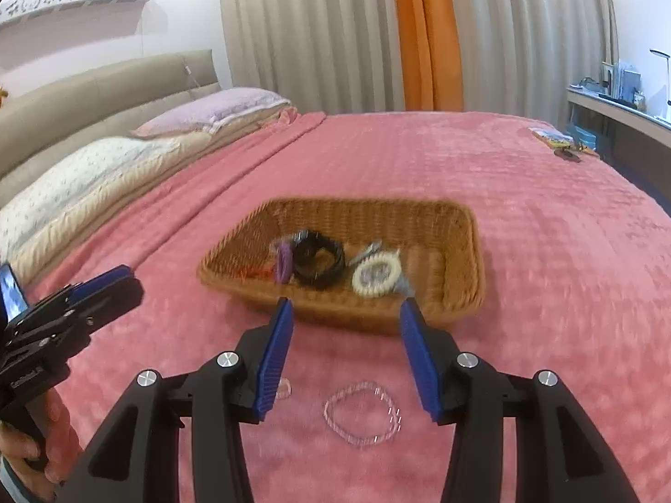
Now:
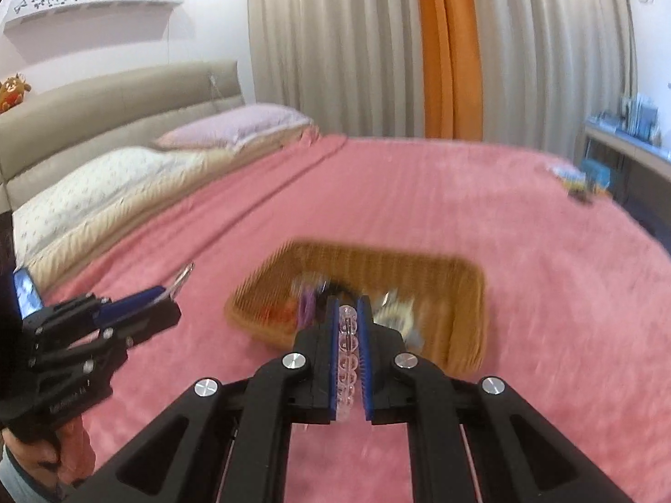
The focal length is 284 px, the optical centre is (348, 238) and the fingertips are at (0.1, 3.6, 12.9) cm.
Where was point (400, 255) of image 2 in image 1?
[382, 203]
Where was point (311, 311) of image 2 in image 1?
[289, 264]
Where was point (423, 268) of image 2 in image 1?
[408, 215]
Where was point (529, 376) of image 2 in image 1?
[535, 322]
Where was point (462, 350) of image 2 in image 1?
[457, 295]
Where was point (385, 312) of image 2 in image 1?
[370, 260]
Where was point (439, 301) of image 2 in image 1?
[428, 247]
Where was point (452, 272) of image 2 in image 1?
[439, 218]
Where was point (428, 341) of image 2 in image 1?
[420, 288]
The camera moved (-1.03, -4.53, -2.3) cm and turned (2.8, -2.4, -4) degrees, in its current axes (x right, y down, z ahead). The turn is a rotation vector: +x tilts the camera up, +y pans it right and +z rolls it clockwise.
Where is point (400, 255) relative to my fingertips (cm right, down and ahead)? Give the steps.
Same point in image 1: (382, 203)
Lens distortion: small
With the camera's turn undone = (382, 203) rotated by (-2.8, 2.4, 4) degrees = (396, 220)
Parallax in y = 220 - 255 = -35 px
Pixels from centre = 220 - 238 = -18 px
Depth = (focal length * move down - pixels from centre * move ahead) / parallax = (284 * (-4.53) - (-18) * (-2.3)) / (-35) = (-1286.52 - 41.4) / (-35) = -1327.92 / (-35) = 37.9 cm
Right of the camera = (x - centre x) * depth / focal length = (400 - 348) * 37.9 / 284 = 6.9 cm
Down from the camera = (y - centre y) * depth / focal length = (255 - 238) * 37.9 / 284 = 2.3 cm
From the fingertips = (right, down, depth) - fingertips = (6.9, 2.3, 37.9) - (0.1, 3.6, 12.9) = (6.8, -1.3, 25.0) cm
Between the fingers? no
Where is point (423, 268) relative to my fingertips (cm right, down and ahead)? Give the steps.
Same point in image 1: (408, 215)
Lens distortion: small
With the camera's turn undone = (408, 215) rotated by (-2.8, 2.4, 4) degrees = (421, 233)
Parallax in y = 233 - 268 = -35 px
Pixels from centre = 233 - 238 = -5 px
Depth = (focal length * move down - pixels from centre * move ahead) / parallax = (284 * (-4.53) - (-5) * (-2.3)) / (-35) = (-1286.52 - 11.5) / (-35) = -1298.02 / (-35) = 37.1 cm
Right of the camera ≈ 10.1 cm
Down from the camera ≈ 4.1 cm
From the fingertips = (right, down, depth) - fingertips = (10.1, 4.1, 37.1) - (0.1, 3.6, 12.9) = (10.0, 0.5, 24.2) cm
Between the fingers? no
